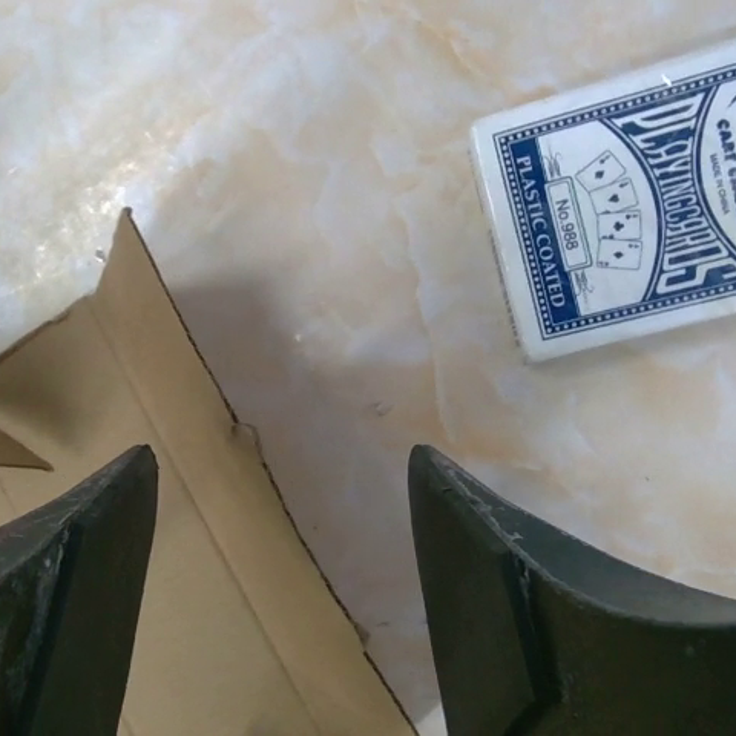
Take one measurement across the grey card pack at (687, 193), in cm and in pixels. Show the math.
Actual size ~ 6.4 cm
Edge pixels: (657, 65), (717, 316)
Apparent size = sqrt((717 - 657)**2 + (316 - 65)**2) = 258 px
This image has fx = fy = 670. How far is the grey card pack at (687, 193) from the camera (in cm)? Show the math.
Depth = focal length * actual size / apparent size = 670 * 6.4 / 258 = 16.6 cm
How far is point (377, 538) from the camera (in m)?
0.204
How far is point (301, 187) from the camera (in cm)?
20.1
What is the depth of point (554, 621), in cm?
6.6
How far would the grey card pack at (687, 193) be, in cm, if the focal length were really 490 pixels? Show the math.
Depth = focal length * actual size / apparent size = 490 * 6.4 / 258 = 12.2 cm
